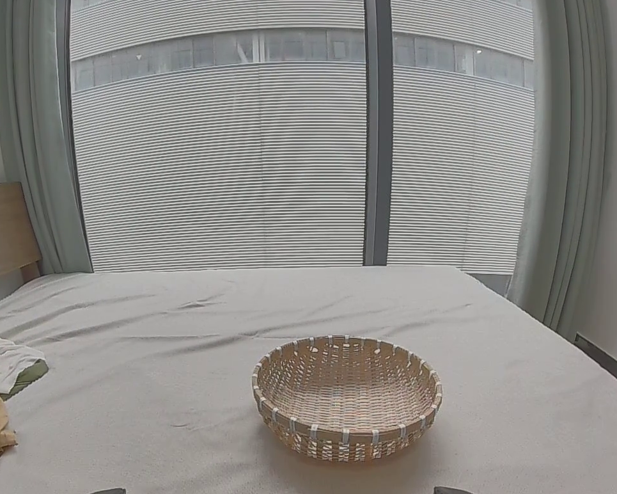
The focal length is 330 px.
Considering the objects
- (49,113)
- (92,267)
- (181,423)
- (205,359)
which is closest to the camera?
(181,423)

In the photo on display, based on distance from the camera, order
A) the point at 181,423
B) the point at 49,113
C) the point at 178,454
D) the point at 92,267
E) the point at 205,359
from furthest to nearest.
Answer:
the point at 92,267 > the point at 49,113 > the point at 205,359 > the point at 181,423 > the point at 178,454

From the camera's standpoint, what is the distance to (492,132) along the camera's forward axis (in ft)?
4.527

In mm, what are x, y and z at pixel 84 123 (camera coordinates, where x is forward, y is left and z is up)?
(1379, 1035, 641)

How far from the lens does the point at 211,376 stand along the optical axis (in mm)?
575

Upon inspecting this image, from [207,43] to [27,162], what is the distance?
3.139 feet

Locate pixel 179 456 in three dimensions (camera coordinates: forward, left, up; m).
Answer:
(0.372, 0.176, -0.281)

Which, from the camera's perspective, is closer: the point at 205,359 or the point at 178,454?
the point at 178,454

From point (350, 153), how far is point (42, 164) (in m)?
1.366

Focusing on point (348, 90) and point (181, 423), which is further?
point (348, 90)

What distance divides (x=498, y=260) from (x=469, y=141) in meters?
0.547

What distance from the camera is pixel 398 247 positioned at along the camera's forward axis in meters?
1.462

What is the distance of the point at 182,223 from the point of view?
147.8 centimetres

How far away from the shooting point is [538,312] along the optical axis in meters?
1.392

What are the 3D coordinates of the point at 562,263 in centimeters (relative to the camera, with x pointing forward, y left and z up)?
(133.4, -116.3, -2.1)

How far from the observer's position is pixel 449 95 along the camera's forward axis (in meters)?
1.357

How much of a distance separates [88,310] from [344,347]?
0.836 metres

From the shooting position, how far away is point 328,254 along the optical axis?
1564 millimetres

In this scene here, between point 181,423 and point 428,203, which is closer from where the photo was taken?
point 181,423

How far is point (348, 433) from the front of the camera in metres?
0.327

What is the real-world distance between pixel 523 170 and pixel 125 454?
1.748m

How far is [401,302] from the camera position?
987 mm

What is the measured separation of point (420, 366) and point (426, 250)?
1052mm
